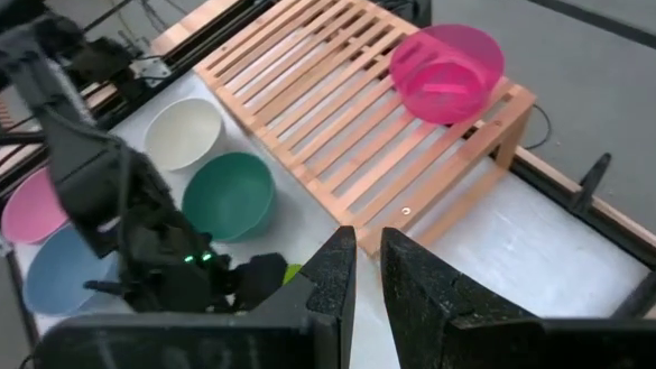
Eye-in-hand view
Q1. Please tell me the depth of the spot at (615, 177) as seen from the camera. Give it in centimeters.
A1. 128.7 centimeters.

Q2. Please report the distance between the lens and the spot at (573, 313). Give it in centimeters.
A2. 43.9 centimeters.

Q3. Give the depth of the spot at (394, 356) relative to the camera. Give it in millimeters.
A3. 472 millimeters.

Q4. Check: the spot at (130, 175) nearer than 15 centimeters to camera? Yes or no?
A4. No.

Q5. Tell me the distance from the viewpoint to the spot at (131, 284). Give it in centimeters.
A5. 31.1 centimeters.

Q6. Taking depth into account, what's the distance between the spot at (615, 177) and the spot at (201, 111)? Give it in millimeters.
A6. 1422 millimeters.

